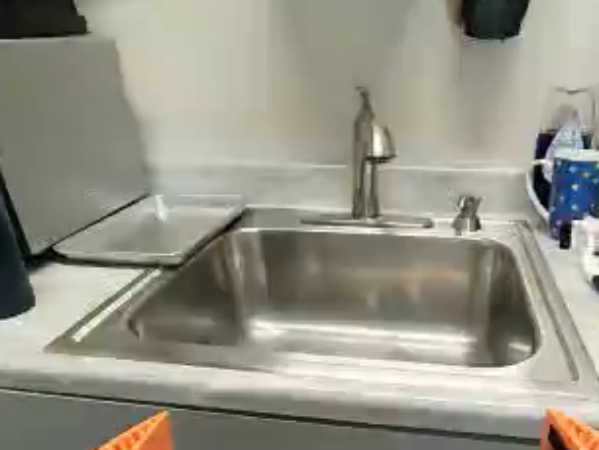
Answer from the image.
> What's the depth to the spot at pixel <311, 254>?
901 millimeters
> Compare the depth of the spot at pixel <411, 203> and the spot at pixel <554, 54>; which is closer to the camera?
The spot at pixel <554, 54>
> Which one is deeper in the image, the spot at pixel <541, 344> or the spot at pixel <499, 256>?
The spot at pixel <499, 256>
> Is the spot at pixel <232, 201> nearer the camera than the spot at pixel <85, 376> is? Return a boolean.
False
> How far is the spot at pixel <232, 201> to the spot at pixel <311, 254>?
240 millimeters
